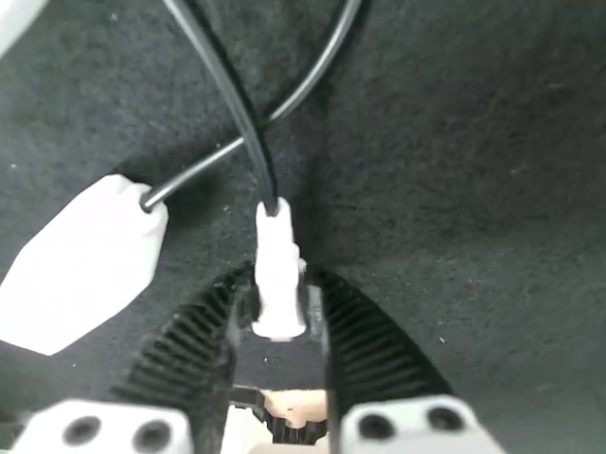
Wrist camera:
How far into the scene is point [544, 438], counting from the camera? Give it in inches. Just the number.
7.7
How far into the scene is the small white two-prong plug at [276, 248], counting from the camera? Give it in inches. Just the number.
4.3
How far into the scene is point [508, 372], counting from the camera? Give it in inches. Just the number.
6.3
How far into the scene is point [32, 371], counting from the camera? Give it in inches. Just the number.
6.9
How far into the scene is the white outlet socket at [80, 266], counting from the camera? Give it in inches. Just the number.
4.0
